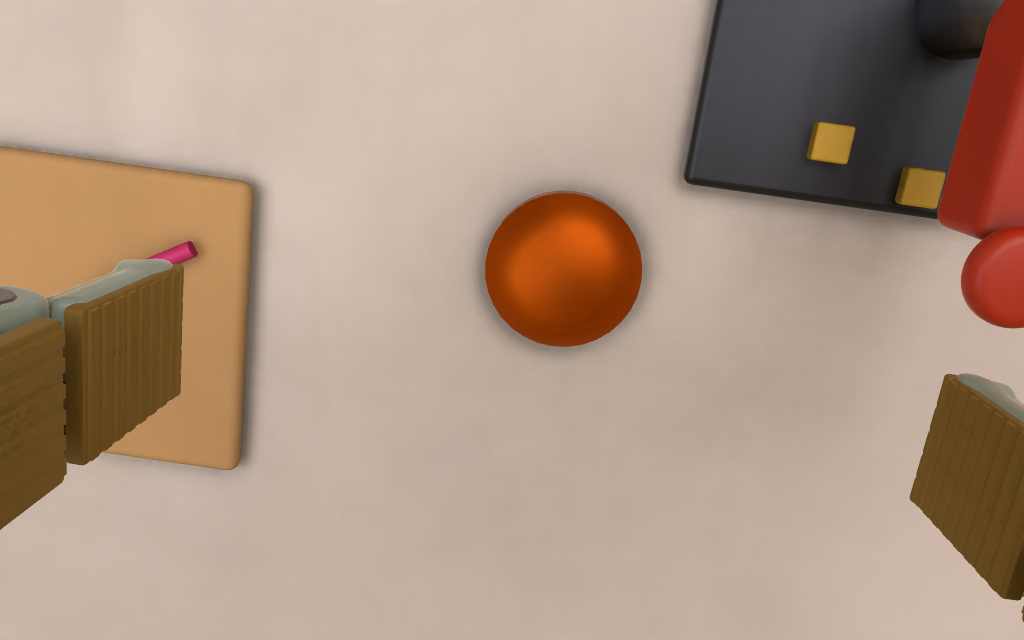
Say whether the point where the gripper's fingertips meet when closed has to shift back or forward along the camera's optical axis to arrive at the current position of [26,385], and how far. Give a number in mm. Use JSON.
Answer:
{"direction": "back", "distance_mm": 59}

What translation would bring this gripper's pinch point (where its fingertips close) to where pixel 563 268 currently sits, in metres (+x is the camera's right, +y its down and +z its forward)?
(0.008, -0.032, 0.082)

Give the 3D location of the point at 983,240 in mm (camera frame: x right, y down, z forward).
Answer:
(118, -20, 211)

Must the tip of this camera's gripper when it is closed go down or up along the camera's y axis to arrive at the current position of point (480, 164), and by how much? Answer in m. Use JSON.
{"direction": "up", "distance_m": 0.068}

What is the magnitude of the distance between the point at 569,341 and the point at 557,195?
1.99 inches

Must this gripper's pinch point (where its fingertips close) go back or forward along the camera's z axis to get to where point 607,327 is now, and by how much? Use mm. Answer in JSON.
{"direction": "forward", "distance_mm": 92}

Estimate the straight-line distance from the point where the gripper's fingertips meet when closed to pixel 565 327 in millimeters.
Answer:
89

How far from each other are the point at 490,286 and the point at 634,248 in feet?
0.167

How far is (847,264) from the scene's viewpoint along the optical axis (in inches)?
11.49

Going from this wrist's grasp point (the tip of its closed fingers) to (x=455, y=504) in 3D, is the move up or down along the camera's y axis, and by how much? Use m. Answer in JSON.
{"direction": "down", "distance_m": 0.056}

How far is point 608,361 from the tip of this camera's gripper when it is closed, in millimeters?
109

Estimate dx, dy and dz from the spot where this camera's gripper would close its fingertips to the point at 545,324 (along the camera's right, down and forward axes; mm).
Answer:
(2, -13, 88)

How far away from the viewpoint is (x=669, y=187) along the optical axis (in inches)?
11.33

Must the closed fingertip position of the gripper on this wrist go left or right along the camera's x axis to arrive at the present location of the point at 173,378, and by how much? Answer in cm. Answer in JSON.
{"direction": "left", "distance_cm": 8.9}

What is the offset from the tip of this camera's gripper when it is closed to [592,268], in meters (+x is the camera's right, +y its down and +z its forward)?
(0.017, -0.032, 0.081)

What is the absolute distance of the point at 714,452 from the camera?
1.027 feet

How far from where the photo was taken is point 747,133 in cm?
27.4

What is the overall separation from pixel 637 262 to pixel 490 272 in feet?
0.165

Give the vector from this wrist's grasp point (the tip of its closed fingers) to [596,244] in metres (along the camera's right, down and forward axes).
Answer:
(0.018, -0.040, 0.079)

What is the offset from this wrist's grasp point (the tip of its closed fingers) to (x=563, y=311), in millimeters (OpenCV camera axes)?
(8, -18, 85)
